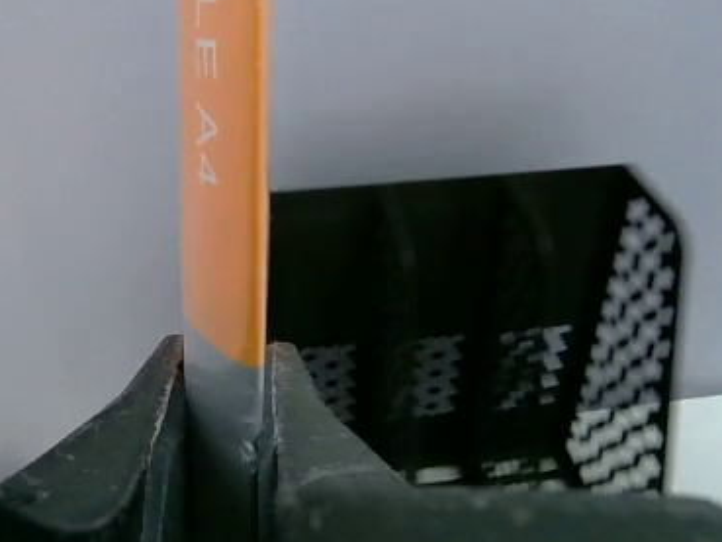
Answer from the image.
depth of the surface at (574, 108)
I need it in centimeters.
about 55.4 cm

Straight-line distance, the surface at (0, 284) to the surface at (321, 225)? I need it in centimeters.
about 23.1 cm

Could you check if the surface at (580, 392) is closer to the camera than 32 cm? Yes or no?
no

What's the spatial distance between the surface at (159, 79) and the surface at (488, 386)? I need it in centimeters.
about 32.1 cm

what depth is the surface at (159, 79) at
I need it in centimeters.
about 46.3 cm

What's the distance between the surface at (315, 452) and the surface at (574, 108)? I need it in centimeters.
about 50.7 cm

